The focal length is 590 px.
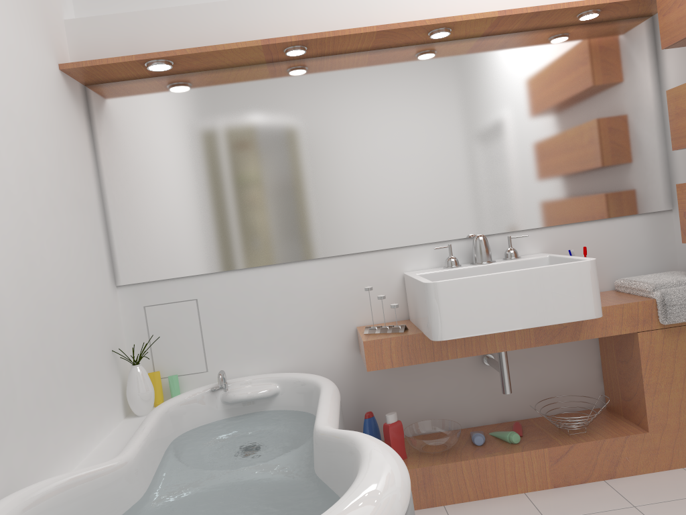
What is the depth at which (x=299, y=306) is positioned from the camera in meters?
2.69

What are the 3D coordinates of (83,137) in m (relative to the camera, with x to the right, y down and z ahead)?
(-1.09, -0.50, 2.49)

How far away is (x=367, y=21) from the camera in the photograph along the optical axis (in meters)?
2.51

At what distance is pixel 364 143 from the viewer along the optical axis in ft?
8.74

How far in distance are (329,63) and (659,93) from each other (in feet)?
4.98

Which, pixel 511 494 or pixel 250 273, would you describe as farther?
pixel 250 273

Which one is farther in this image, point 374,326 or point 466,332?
point 374,326

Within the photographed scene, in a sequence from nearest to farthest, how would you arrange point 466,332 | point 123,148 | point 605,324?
point 466,332 < point 605,324 < point 123,148

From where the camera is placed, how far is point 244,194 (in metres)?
2.65

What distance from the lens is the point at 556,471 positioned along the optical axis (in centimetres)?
241

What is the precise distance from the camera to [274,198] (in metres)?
2.65

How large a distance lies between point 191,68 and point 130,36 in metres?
0.27

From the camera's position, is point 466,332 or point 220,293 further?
point 220,293

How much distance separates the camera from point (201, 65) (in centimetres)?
252

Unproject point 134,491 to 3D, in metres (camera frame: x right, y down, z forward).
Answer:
(-0.62, 0.70, 1.78)

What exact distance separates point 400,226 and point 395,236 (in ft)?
0.16

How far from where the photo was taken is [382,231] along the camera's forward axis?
2684mm

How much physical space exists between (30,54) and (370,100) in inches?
53.1

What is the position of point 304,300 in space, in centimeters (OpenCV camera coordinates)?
(-17, 19, 269)

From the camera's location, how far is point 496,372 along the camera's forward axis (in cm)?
275

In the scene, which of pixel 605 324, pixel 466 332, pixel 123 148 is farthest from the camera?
pixel 123 148

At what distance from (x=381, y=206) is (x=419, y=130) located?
38 centimetres

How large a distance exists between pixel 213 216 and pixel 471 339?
123 centimetres
